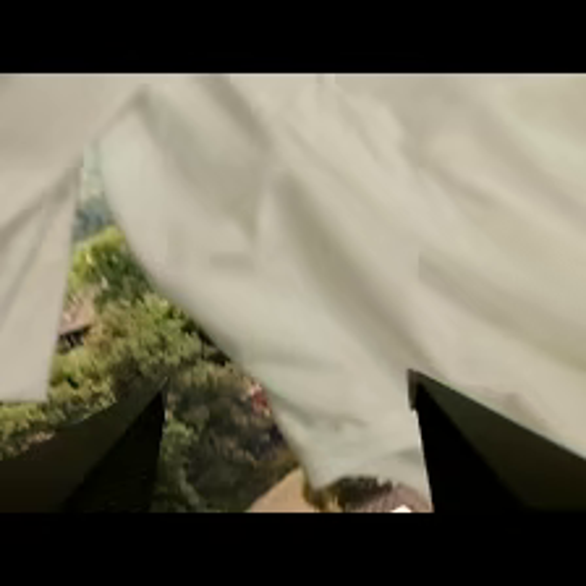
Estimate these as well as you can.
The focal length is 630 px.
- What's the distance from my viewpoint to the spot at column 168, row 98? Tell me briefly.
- 30.9 centimeters or so.
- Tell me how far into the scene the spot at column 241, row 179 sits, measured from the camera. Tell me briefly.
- 31.8 centimeters from the camera.
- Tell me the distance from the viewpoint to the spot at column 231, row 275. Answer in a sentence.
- I'd say 31.2 centimeters.
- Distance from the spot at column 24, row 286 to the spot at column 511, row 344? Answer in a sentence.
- I'd say 25.4 centimeters.
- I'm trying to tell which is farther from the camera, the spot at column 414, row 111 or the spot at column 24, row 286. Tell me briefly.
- The spot at column 414, row 111, by depth.
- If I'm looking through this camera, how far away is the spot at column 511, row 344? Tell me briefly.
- Estimated at 34.7 centimeters.
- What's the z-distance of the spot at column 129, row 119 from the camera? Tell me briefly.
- Roughly 30.5 centimeters from the viewpoint.
